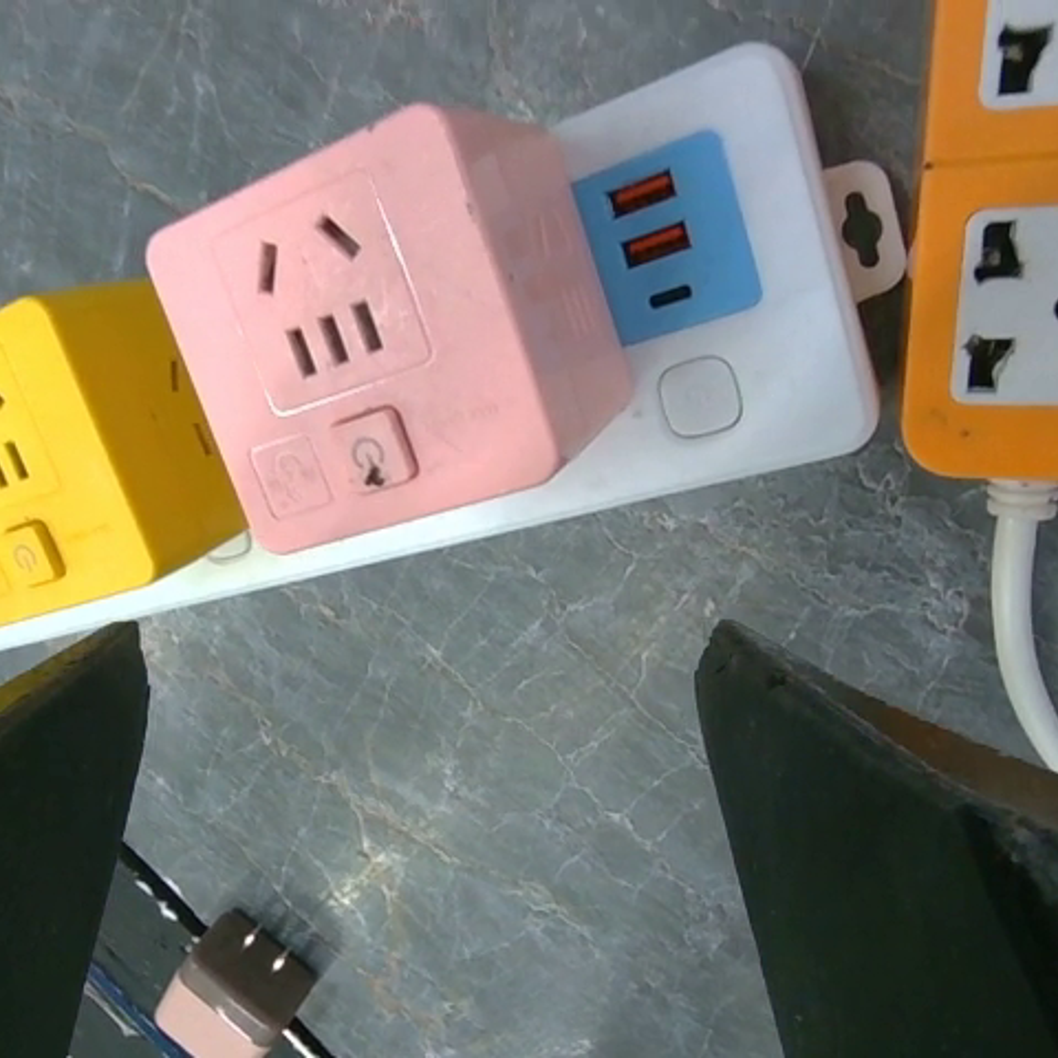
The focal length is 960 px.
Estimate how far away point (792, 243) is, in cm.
17.5
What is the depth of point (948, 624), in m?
0.215
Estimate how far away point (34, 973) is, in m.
0.106
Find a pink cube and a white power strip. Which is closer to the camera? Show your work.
Pink cube: at (380, 296), depth ≈ 14.6 cm
White power strip: at (757, 386), depth ≈ 18.6 cm
Depths: 14.6 < 18.6
Answer: pink cube
